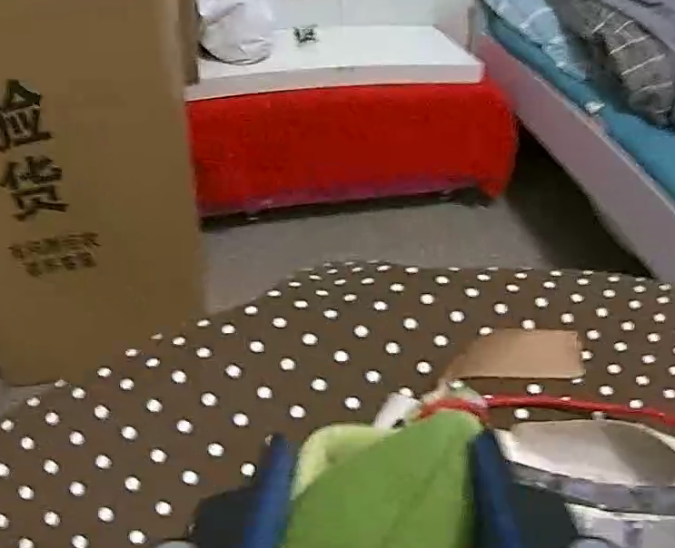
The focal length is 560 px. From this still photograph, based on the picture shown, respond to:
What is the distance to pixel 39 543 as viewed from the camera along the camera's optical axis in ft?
0.426

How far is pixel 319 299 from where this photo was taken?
20.0cm

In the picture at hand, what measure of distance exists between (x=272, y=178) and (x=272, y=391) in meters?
1.107

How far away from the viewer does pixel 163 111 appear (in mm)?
745

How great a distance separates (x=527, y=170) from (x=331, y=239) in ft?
2.261

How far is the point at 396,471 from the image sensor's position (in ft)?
0.337

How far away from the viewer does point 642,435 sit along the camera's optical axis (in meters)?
0.140

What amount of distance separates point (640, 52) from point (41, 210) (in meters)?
1.119

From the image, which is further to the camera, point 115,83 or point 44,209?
point 44,209

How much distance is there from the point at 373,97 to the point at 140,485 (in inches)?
44.24

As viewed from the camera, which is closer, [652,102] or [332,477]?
[332,477]

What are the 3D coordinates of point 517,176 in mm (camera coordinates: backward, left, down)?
(-1582, -529, -295)

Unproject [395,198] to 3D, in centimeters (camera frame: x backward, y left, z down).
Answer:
(-147.2, -15.3, -20.2)

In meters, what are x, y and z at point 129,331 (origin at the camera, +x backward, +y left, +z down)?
(-0.972, 0.383, 0.101)

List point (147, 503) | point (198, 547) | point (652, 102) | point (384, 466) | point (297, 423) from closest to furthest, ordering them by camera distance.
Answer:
point (198, 547)
point (384, 466)
point (147, 503)
point (297, 423)
point (652, 102)

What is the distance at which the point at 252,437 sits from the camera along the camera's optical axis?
0.526ft

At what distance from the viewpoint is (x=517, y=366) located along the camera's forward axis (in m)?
0.170

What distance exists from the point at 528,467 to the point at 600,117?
108.1 centimetres

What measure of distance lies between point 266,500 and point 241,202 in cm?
121.5

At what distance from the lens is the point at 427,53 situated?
126.0 cm

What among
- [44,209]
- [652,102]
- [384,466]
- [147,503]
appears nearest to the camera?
[384,466]

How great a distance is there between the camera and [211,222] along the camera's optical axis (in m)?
1.367
